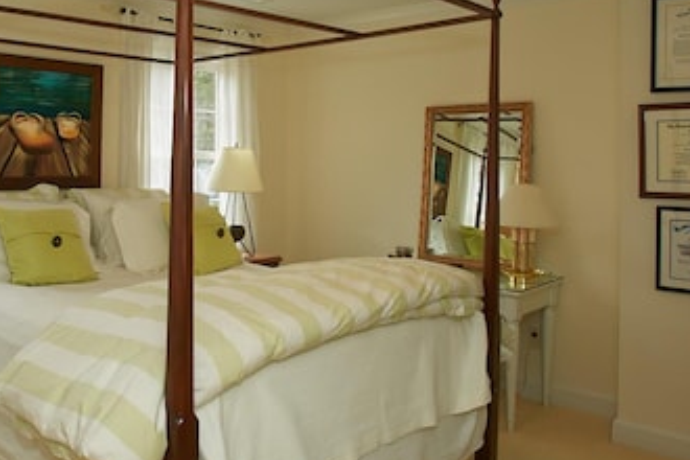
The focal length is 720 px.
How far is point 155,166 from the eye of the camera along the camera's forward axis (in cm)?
419

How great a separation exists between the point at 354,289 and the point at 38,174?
209 cm

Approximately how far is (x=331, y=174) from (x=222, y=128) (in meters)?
0.85

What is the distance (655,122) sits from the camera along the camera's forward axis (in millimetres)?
3689

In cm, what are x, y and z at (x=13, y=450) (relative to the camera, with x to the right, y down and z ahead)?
(-105, 70, 216)

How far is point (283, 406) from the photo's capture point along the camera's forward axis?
6.49 feet

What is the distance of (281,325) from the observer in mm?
1967

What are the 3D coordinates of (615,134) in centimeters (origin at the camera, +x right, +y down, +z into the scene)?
(139, -50, 411)

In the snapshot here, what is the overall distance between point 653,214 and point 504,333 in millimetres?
891

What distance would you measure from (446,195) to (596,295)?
102 cm

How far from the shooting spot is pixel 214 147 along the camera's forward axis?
15.7 ft

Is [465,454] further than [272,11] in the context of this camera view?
No

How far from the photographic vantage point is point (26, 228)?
2908mm

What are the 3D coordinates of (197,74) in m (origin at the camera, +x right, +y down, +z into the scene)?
(-0.98, -1.03, 4.70)

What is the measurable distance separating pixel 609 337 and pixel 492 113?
1794 mm

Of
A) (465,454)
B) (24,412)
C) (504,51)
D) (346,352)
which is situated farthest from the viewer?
(504,51)

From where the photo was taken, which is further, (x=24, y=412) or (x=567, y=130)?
(x=567, y=130)

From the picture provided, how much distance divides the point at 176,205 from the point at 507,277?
275cm

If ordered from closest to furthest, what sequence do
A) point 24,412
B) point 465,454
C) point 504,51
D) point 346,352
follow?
1. point 24,412
2. point 346,352
3. point 465,454
4. point 504,51

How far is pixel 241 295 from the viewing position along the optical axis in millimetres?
2145

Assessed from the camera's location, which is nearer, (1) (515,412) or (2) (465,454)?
(2) (465,454)

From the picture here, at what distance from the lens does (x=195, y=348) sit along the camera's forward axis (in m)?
1.78

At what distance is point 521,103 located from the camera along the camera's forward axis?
436 centimetres
